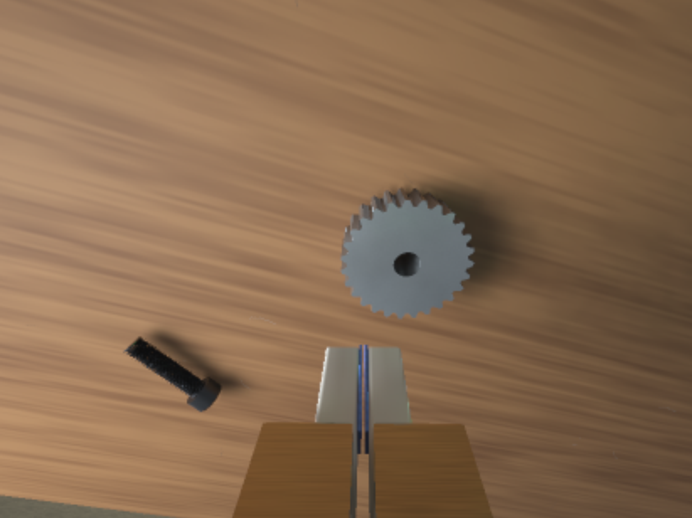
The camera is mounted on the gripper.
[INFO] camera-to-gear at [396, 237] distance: 116 mm
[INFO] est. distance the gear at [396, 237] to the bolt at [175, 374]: 135 mm
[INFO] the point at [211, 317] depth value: 159 mm
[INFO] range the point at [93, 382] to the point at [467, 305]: 212 mm
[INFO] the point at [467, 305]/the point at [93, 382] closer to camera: the point at [467, 305]
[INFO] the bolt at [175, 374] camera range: 164 mm
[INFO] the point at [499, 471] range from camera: 214 mm
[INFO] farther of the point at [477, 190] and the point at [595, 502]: the point at [595, 502]
